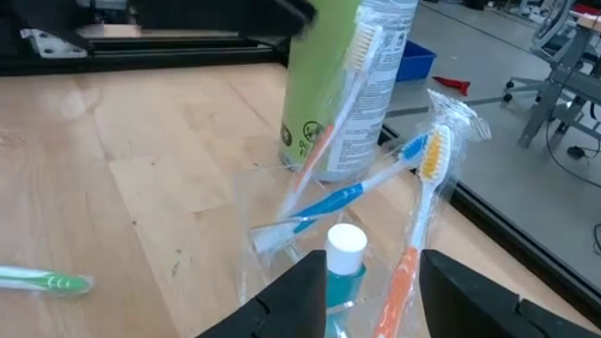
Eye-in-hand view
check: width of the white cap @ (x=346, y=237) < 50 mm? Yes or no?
Yes.
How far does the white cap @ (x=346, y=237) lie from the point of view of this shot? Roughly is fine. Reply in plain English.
Somewhere near 216 mm.
